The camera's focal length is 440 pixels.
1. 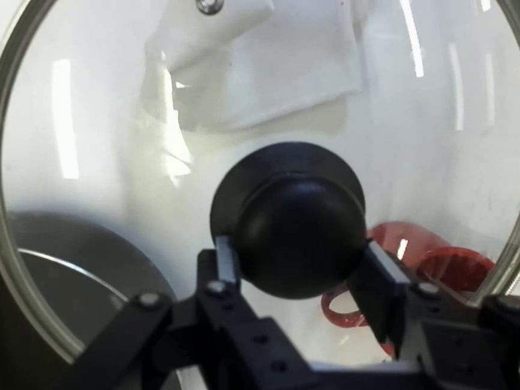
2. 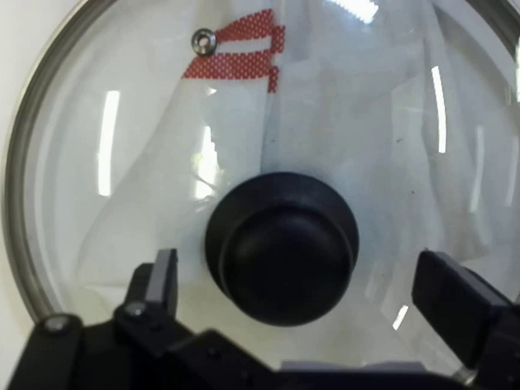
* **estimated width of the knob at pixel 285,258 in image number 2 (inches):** 2.6
